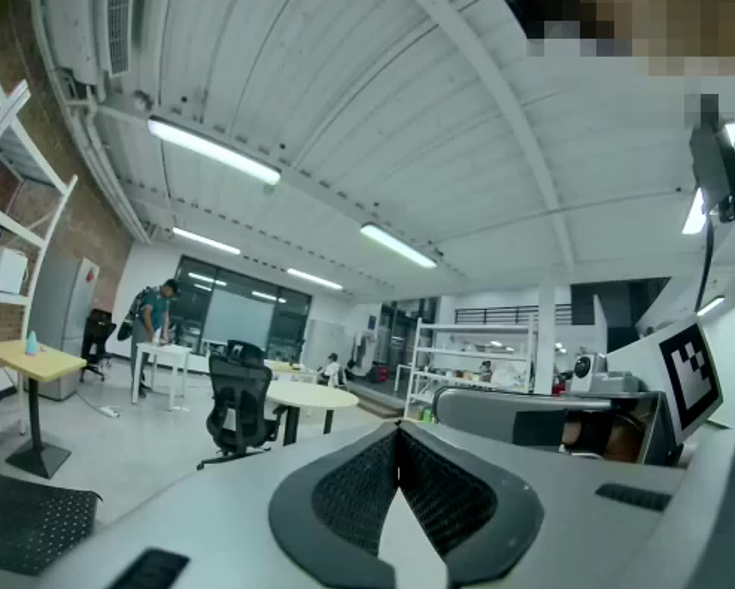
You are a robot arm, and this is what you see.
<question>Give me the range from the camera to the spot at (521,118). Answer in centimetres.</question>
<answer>The depth is 102.5 centimetres.</answer>
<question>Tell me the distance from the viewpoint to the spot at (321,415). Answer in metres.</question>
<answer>It's 3.651 metres away.</answer>
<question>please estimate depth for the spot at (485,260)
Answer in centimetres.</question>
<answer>331.1 centimetres or so.</answer>
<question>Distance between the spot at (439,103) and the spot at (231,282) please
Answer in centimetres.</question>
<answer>roughly 557.9 centimetres</answer>
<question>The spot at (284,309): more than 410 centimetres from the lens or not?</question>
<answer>yes</answer>
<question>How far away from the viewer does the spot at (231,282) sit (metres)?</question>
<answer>It's 5.215 metres away.</answer>
